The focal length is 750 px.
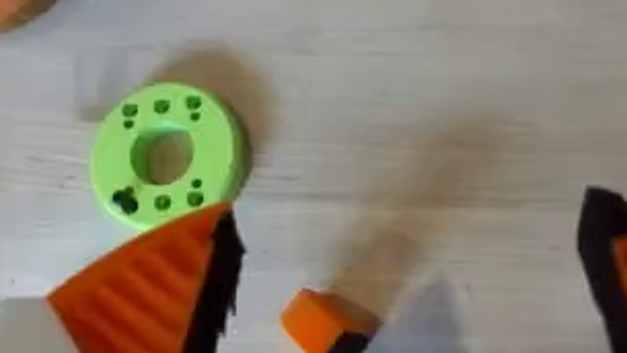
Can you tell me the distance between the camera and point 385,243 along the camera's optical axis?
42.4 centimetres

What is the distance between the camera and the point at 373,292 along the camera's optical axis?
0.418m

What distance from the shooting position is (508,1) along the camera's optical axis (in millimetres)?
447

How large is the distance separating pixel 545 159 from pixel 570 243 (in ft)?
0.164

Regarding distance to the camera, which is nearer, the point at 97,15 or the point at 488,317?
the point at 488,317

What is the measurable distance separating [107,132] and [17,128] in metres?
0.078

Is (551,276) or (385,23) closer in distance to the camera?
(551,276)

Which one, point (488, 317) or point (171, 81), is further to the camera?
point (171, 81)

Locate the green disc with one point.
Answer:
(167, 159)

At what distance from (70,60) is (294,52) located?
15.0cm

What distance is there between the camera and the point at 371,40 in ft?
1.515

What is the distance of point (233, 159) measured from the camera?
438mm

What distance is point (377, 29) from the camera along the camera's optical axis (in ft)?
1.519

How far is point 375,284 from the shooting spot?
41.9cm

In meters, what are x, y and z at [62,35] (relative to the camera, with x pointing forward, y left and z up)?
(0.517, 0.163, 0.092)

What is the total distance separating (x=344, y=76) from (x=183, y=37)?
0.110 metres

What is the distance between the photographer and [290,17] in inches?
18.90

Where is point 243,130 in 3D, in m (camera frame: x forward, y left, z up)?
(0.465, 0.041, 0.028)
